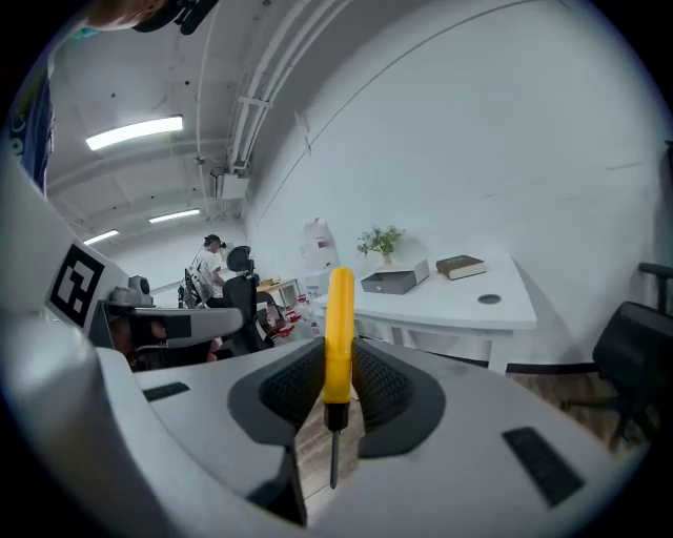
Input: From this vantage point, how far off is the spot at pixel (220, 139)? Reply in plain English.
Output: Measured from the camera, the spot at pixel (220, 139) is 198.3 cm away.
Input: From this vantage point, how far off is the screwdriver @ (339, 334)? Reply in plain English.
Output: Measured from the camera, the screwdriver @ (339, 334) is 10.5 cm away.
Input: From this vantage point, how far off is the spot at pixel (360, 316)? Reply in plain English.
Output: Measured from the camera, the spot at pixel (360, 316) is 64.3 cm away.
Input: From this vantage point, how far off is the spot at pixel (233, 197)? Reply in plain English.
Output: Measured from the camera, the spot at pixel (233, 197) is 328.7 cm away.
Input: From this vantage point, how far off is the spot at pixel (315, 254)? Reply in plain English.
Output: Measured from the camera, the spot at pixel (315, 254) is 154.8 cm away.
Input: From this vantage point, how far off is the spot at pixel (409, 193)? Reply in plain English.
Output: Measured from the camera, the spot at pixel (409, 193) is 91.1 cm away.
